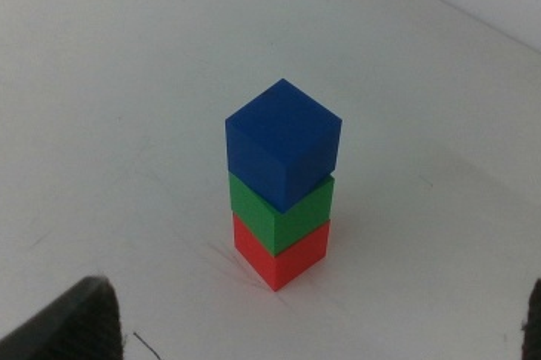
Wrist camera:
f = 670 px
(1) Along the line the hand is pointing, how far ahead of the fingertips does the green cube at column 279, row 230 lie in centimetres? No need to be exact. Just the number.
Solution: 29
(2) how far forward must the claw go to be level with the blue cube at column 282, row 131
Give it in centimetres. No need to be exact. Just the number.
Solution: 26
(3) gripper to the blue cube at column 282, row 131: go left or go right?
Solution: left
